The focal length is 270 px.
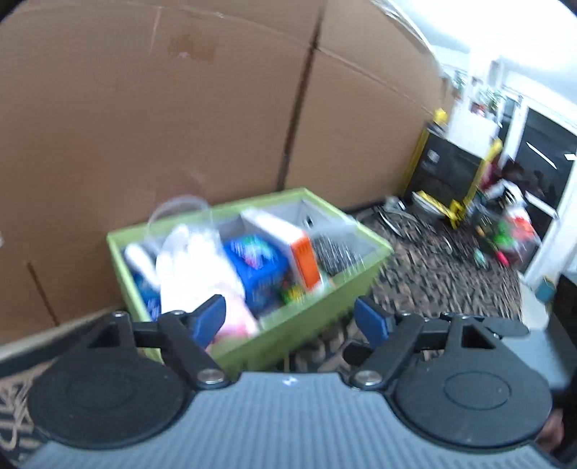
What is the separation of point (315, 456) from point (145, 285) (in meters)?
0.22

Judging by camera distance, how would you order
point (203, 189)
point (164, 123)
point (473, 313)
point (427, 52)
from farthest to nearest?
point (427, 52), point (473, 313), point (203, 189), point (164, 123)

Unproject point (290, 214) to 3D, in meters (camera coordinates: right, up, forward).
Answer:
(0.002, 0.028, 0.376)

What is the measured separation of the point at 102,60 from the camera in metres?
0.14

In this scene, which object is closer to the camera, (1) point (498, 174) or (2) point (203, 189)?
(2) point (203, 189)

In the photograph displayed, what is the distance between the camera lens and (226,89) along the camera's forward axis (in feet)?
0.80

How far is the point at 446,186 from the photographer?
67.4cm

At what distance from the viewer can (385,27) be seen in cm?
35.3

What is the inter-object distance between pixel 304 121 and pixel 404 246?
0.33 meters

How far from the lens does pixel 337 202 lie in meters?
0.53

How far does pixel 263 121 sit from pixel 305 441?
317mm

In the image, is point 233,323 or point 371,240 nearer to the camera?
point 233,323

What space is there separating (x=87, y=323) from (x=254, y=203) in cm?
25.4

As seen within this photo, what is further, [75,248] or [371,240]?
[371,240]

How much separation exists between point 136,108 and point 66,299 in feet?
0.68

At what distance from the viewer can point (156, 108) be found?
200 millimetres

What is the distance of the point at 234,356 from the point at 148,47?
255 mm

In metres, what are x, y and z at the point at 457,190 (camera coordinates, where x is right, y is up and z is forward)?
(0.485, 0.125, 0.653)

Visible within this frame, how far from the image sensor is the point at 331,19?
0.899 feet

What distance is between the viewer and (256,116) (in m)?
0.29

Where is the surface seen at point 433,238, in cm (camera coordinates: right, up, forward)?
(35.2, -1.1, 58.6)

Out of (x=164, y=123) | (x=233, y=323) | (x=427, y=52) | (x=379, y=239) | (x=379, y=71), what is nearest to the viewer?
(x=233, y=323)

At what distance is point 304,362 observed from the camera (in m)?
0.26
